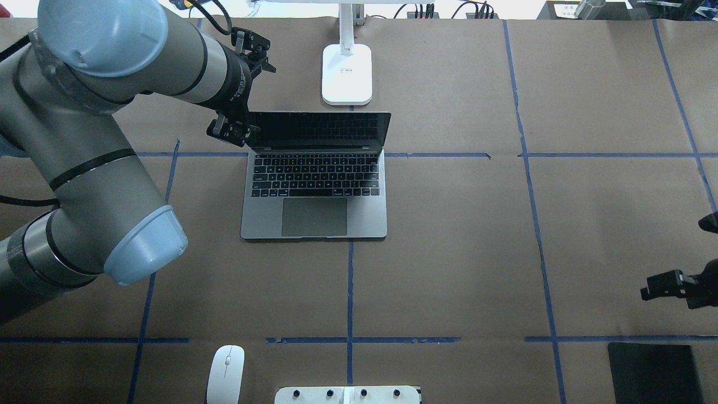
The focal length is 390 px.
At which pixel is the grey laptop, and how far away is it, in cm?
(309, 174), 86.7 cm
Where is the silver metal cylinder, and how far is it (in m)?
(587, 9), 1.077 m
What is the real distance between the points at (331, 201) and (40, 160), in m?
0.559
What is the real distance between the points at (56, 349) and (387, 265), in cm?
65.0
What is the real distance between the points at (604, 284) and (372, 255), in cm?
47.4
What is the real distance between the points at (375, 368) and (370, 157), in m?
0.441
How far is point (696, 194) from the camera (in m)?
0.870
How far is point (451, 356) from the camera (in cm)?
74.9
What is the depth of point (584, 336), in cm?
76.3
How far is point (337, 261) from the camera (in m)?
0.810
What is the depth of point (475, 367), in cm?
73.9
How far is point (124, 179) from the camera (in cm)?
34.8
